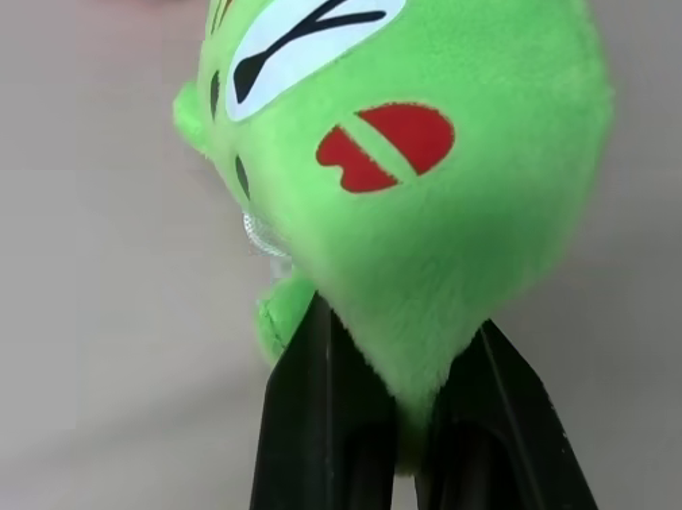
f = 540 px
Query: Need depth of pixel 450,80 from the camera.
A: 30 mm
B: 67 mm
C: 45 mm
D: 20 mm
Result: B
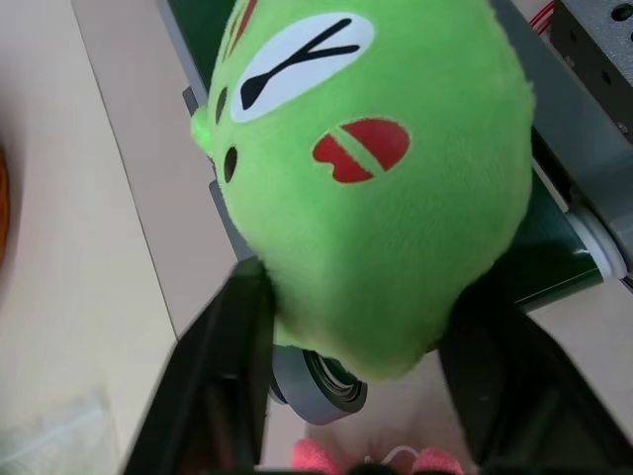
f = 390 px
Query: Need depth of pixel 121,444 from the camera.
A: 476 mm
B: 256 mm
C: 1637 mm
D: 882 mm
Result: B
